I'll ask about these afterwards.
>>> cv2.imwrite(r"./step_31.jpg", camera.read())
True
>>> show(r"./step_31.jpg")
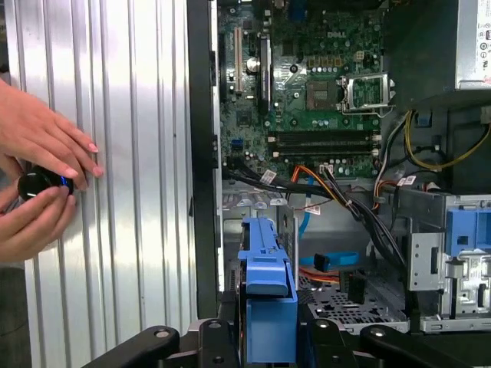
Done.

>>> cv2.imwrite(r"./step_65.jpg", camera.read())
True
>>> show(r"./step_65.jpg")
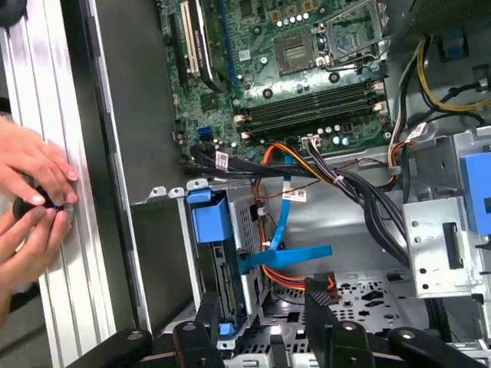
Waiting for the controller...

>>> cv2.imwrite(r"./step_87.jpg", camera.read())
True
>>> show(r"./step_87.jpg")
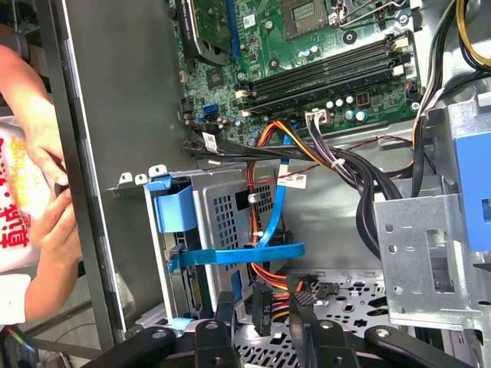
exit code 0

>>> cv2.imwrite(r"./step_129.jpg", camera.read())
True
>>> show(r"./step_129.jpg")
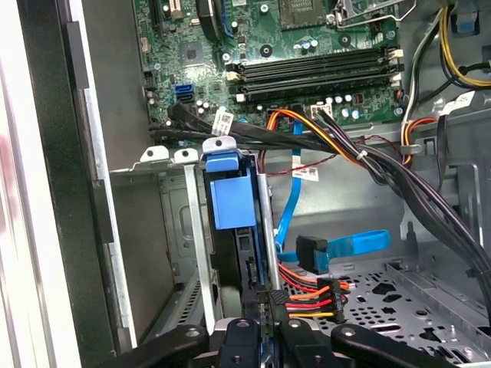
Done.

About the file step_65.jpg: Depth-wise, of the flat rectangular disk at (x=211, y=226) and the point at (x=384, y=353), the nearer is the point at (x=384, y=353).
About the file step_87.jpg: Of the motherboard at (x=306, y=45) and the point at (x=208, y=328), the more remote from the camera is the motherboard at (x=306, y=45).
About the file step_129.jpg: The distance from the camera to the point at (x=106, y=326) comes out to 14.8 centimetres.
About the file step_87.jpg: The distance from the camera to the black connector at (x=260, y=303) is 16.4 centimetres.
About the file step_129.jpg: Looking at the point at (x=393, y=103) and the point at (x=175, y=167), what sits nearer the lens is the point at (x=175, y=167).
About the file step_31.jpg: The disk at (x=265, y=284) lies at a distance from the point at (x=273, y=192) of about 28.2 centimetres.
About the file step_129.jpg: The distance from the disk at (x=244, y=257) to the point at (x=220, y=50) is 21.1 centimetres.
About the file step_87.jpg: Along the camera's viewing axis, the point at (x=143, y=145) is 29.7 centimetres out.
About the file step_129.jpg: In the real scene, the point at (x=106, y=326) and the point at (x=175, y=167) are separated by 8.8 centimetres, point to point.
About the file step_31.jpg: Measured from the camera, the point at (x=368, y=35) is 42.5 centimetres away.
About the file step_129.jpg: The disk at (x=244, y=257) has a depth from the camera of 16.5 centimetres.
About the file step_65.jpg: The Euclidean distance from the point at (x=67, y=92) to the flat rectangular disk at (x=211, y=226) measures 36.7 centimetres.
